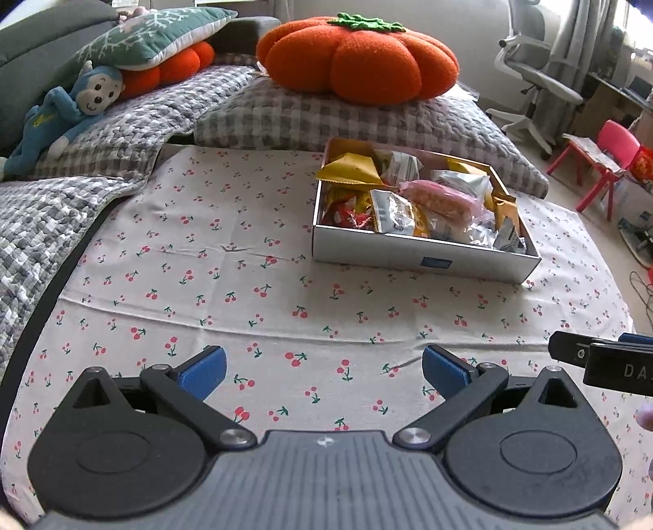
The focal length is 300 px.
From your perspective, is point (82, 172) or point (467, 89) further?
point (467, 89)

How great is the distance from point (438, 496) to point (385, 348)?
0.702 ft

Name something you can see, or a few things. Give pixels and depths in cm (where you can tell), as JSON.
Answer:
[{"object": "white box", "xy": [424, 255], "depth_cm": 28.5}, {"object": "blue monkey toy", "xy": [69, 110]}, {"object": "orange pumpkin cushion", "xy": [358, 61], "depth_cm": 35.2}, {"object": "yellow packet", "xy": [351, 171], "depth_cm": 32.1}, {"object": "cherry-print cloth", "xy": [203, 261], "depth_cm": 30.2}]

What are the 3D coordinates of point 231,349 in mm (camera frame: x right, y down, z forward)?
(-78, 61, 244)

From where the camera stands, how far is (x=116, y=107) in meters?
0.46

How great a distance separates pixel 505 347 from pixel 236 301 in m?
0.26

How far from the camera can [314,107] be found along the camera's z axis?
427 millimetres

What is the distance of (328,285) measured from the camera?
11.51 inches

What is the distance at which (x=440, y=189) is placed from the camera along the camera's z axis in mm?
299

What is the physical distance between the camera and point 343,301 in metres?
0.28

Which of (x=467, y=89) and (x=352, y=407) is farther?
(x=467, y=89)

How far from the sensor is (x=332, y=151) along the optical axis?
1.323ft

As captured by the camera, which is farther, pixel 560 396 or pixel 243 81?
pixel 243 81

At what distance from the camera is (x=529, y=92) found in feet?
4.31

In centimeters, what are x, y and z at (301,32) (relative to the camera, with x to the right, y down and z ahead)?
(-3.7, -39.5, 37.1)

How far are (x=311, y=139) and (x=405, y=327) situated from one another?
1.070 ft

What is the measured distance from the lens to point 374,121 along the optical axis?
428 millimetres

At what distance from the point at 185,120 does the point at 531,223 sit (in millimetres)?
614
